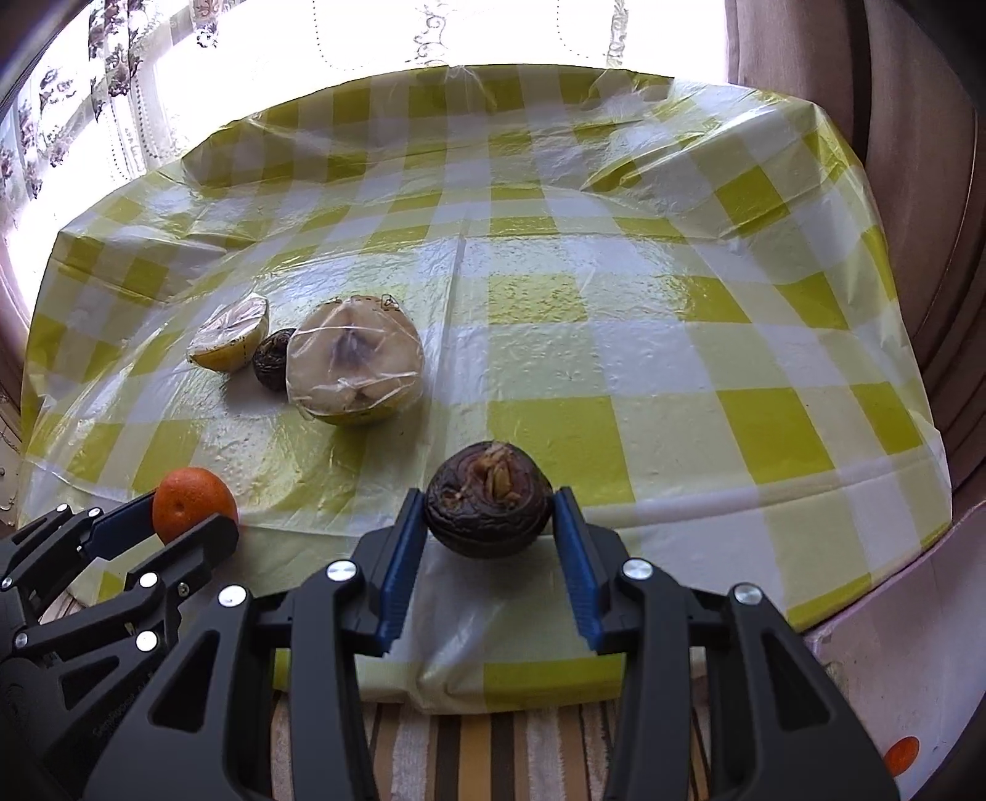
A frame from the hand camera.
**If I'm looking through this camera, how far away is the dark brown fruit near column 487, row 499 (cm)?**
That's 10.7 cm.

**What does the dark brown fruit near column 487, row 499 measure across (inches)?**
I'd estimate 1.5 in.

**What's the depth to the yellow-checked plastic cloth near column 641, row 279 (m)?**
Around 0.233 m.

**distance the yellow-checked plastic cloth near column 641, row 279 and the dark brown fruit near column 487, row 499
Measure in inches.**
approx 7.8 in

